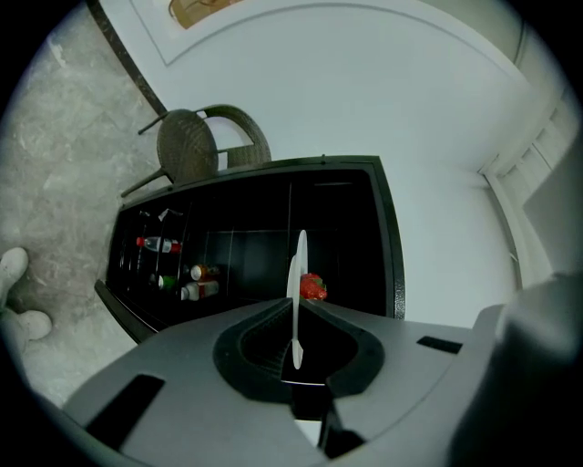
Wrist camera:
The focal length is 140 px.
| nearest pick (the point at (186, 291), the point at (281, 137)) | the point at (186, 291) |
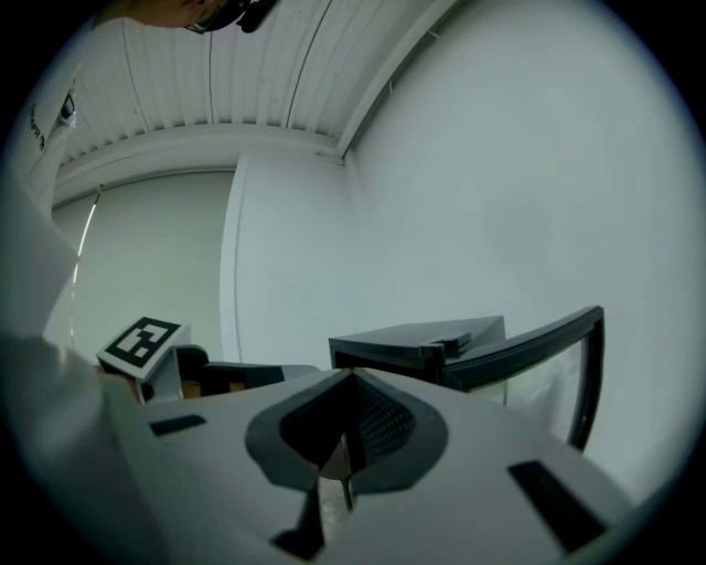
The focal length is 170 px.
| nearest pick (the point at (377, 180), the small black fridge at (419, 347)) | the small black fridge at (419, 347) |
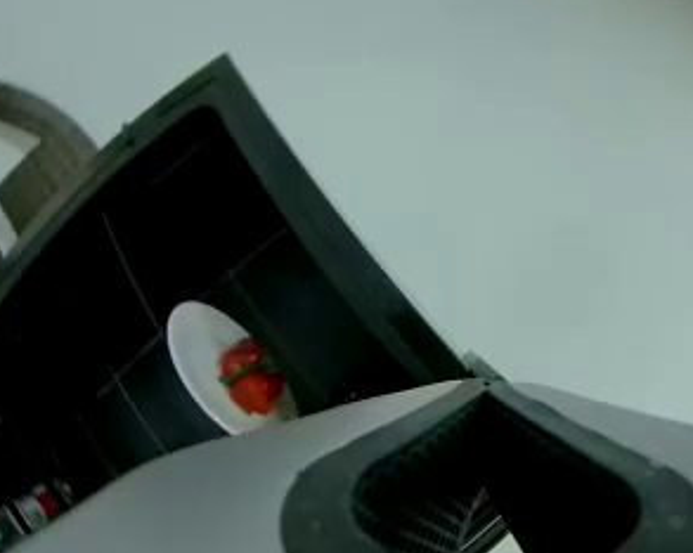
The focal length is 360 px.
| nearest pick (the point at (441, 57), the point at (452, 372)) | the point at (452, 372) |
